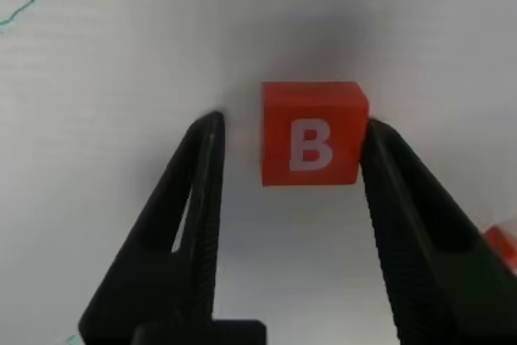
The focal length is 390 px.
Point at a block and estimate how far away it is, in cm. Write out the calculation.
Pixel: (316, 112)
Opposite edges: (262, 133), (364, 133)
Apparent span = 364 − 262 = 102 px
Real span ≈ 3.0 cm
Depth = focal length × real span / apparent span = 390 × 3.0 / 102 = 11.5 cm
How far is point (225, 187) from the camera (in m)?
0.142
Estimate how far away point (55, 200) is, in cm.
14.2
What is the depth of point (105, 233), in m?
0.151
